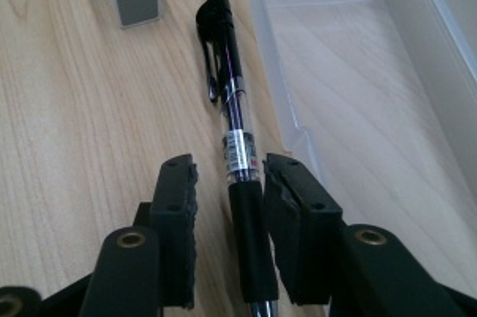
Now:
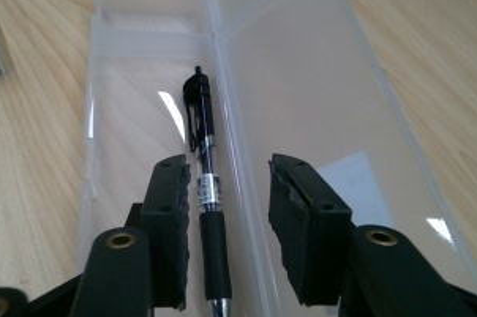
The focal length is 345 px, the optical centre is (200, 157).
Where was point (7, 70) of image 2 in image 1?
[162, 11]
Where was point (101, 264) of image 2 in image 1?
on the gripper
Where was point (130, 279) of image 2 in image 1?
on the gripper
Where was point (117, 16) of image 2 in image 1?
out of view
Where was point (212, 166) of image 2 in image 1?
moved
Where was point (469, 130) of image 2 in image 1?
out of view
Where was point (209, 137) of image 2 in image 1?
moved
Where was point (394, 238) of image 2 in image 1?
on the gripper
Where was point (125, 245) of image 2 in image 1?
on the gripper
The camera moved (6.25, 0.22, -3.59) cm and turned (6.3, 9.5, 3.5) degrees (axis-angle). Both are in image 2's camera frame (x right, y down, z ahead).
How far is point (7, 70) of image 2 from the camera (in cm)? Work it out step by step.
Same point in image 1: (162, 11)
Lens distortion: small
With the camera's turn undone = (162, 11) rotated by (-6.3, -9.5, -3.5) degrees = (97, 54)
Parallax in x = 97 - 7 = 90 px
Pixels from centre = 97 - 200 = -103 px
Depth = (focal length · move right - pixels from centre · move ahead) / parallax = (345 · 6.25 - (-103) · (-3.59)) / 90 = (2156.25 - 369.77) / 90 = 1786.48 / 90 = 19.8 cm
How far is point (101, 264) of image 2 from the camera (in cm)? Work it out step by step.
Same point in image 1: it moves with the camera, so can't triangulate
Depth ≈ 6.2 cm
